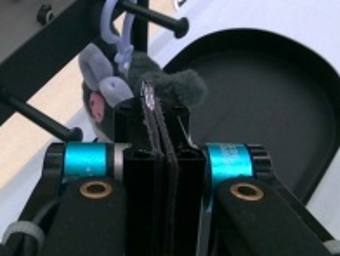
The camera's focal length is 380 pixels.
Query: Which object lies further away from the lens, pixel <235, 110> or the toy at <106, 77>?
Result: Of pixel <235, 110> and the toy at <106, 77>, the one with the larger depth is pixel <235, 110>.
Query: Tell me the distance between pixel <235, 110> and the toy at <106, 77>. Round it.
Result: The 3D distance between pixel <235, 110> and the toy at <106, 77> comes to 18 centimeters.
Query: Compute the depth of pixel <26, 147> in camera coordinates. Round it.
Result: The camera sees pixel <26, 147> at a depth of 35 centimeters.
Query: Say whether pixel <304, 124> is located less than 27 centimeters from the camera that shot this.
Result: no
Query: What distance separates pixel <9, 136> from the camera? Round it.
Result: Measured from the camera, pixel <9, 136> is 36 centimeters away.
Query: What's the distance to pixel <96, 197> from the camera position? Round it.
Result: The image puts pixel <96, 197> at a depth of 7 centimeters.
